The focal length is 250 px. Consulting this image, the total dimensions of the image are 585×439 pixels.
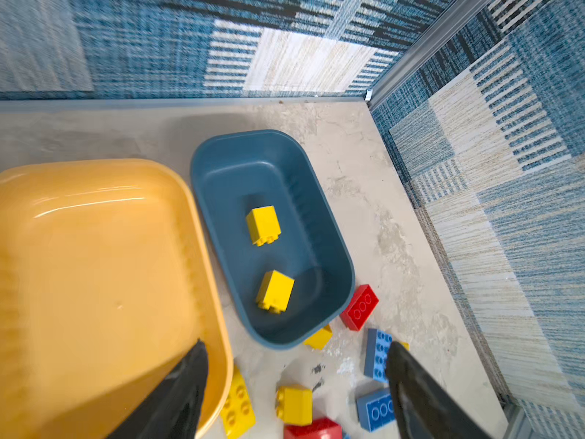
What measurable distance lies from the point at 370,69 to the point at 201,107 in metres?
0.369

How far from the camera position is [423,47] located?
49.1 centimetres

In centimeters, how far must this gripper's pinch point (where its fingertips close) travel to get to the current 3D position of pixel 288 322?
24.6

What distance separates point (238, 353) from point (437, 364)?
14.58 inches

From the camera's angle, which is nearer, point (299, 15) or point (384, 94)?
point (299, 15)

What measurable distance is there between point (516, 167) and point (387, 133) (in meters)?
0.278

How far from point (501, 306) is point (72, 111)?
2.581 ft

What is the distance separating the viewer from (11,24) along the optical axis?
0.747 feet

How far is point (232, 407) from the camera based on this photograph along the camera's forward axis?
0.271 meters

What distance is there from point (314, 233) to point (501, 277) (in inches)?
16.55

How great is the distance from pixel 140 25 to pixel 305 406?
450 mm

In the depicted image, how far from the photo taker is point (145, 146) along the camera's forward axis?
0.319 meters

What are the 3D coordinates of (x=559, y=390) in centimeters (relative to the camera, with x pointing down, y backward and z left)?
(30.1, -46.7, -50.7)

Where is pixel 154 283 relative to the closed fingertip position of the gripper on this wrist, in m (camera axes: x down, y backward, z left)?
(0.018, -0.184, 0.155)

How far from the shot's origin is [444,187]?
1.784 ft

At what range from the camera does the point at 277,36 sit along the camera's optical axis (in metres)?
0.357

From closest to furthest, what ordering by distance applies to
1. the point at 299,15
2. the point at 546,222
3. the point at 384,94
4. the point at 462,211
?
the point at 299,15
the point at 546,222
the point at 462,211
the point at 384,94

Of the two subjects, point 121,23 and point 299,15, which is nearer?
point 121,23

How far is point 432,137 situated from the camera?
1.763 feet

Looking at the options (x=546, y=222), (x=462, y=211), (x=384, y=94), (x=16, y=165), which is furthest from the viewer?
(x=384, y=94)

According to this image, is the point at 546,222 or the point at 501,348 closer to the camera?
the point at 546,222

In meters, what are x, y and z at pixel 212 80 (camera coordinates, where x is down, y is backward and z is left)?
(-0.205, -0.382, 0.125)

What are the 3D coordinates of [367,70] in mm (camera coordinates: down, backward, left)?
(-302, -519, -161)

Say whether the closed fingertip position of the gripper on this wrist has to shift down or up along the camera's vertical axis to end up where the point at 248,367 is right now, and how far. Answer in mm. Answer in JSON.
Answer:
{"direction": "down", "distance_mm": 120}

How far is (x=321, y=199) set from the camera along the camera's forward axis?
13.66 inches

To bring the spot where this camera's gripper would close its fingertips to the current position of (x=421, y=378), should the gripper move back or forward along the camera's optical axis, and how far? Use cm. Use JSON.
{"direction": "back", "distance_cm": 2.3}

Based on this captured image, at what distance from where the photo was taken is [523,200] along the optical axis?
1.433 feet
